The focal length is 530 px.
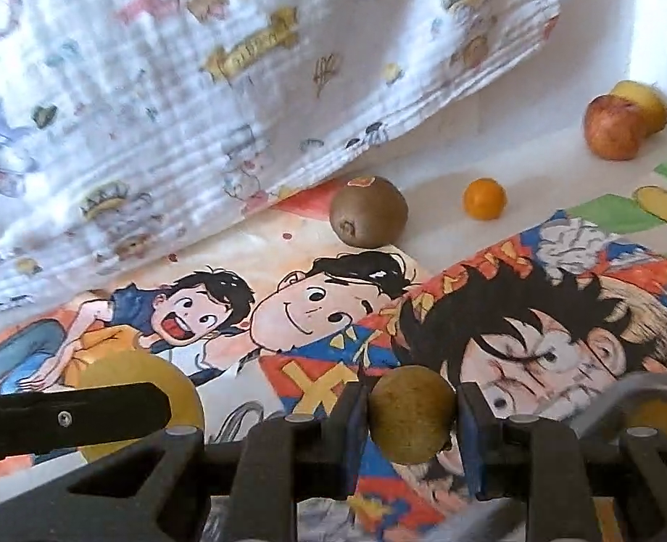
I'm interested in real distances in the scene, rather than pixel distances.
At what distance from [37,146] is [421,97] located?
286mm

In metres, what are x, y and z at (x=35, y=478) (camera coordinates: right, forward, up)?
(-0.184, 0.276, -0.123)

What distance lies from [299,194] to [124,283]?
0.161 metres

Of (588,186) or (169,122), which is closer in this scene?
(169,122)

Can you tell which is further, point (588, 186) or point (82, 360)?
point (588, 186)

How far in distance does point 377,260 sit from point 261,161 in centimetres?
11.1

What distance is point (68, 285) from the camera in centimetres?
37.3

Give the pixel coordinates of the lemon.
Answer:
(184, 397)

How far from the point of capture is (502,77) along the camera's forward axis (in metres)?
0.460

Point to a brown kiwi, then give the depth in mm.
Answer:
[367, 211], 387 mm

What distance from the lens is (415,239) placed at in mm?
411

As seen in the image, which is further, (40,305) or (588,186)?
(588,186)

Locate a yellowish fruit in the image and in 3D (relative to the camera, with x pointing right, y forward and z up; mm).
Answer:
[647,102], at (308, 457, 170)

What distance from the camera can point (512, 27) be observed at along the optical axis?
40.5 centimetres

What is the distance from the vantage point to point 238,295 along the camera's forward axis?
0.396 m

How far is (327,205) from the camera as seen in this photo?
1.455 feet

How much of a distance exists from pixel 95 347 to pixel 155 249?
0.280 ft

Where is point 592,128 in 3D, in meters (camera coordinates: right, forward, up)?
(0.237, 0.451, 0.134)

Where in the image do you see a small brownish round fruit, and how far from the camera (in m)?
(411,413), 0.129 m

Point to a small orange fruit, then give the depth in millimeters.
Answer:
[483,199], 407 millimeters

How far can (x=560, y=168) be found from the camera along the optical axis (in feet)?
1.515

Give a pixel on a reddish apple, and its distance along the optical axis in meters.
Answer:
[614,126], 0.435 meters

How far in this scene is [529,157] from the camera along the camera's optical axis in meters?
0.484
